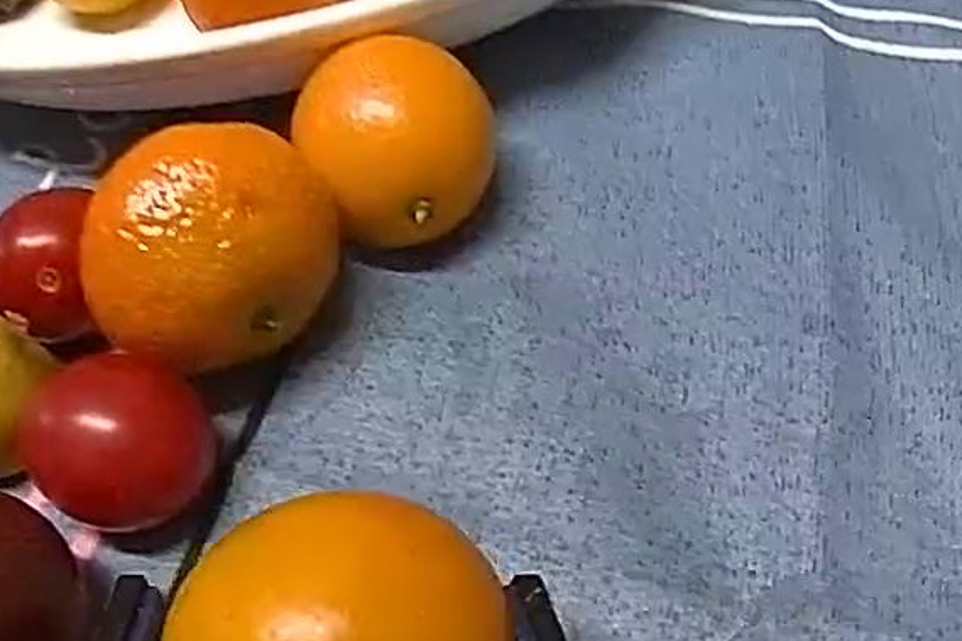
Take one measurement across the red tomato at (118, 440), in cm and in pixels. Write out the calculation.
Physical span ≈ 2.8 cm
Edge pixels: (62, 370), (177, 514)
Span in pixels = √((177 − 62)² + (514 − 370)²) = 184 px
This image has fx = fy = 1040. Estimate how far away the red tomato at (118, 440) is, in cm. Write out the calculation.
Depth = focal length × physical span / span in pixels = 1040 × 2.8 / 184 = 15.8 cm
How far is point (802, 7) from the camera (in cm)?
21.9
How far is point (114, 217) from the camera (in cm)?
16.1
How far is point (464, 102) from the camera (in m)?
0.175
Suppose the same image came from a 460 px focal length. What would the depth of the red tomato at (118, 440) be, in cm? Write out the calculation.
Depth = focal length × physical span / span in pixels = 460 × 2.8 / 184 = 7.0 cm
